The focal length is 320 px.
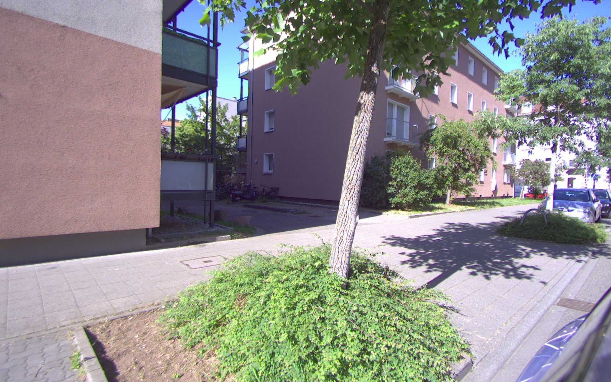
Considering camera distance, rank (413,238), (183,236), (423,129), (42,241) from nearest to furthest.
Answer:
(42,241) → (183,236) → (413,238) → (423,129)

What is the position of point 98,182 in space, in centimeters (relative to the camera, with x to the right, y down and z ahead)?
(-352, -8, 548)

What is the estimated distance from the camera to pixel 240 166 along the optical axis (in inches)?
967

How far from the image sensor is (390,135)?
61.6 ft

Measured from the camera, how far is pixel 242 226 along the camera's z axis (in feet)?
29.8

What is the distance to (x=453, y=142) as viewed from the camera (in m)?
17.2

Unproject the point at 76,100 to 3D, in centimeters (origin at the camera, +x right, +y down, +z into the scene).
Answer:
(-374, -139, 526)

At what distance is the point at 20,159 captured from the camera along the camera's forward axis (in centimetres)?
479

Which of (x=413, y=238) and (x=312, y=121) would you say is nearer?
(x=413, y=238)

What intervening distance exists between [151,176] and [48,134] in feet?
5.46

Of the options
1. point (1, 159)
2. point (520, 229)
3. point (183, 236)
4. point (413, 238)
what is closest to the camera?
point (1, 159)

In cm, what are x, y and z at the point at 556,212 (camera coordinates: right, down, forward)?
(806, 78, 998)

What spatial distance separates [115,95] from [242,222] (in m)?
4.65

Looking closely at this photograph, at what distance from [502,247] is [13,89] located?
392 inches

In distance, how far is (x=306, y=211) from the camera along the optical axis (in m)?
13.9

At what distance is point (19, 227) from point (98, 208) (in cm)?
105

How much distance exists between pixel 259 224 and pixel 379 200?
22.6 feet

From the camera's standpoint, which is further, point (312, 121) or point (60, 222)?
point (312, 121)

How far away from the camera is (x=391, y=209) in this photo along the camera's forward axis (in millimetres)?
14776

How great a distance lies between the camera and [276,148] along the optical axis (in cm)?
2087

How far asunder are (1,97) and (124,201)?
7.33 feet

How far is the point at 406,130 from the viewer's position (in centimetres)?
1947

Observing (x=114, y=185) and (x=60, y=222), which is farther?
(x=114, y=185)
